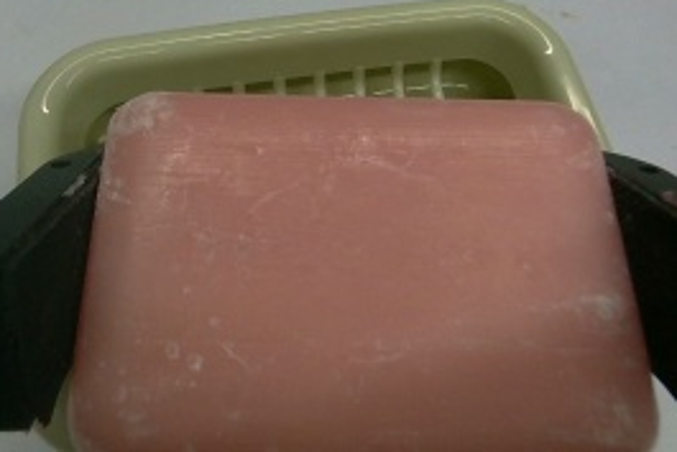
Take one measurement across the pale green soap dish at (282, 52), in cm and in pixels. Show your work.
Real size ≈ 12.1 cm
Edge pixels: (25, 98), (576, 72)
Apparent size = √((576 - 25)² + (98 - 72)²) = 552 px
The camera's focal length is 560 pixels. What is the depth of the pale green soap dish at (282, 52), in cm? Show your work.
Depth = focal length × real size / apparent size = 560 × 12.1 / 552 = 12.3 cm
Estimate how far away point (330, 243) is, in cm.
6.5
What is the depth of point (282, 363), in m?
0.060
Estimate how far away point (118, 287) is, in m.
0.065
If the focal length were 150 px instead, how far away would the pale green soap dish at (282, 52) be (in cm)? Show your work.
Depth = focal length × real size / apparent size = 150 × 12.1 / 552 = 3.3 cm
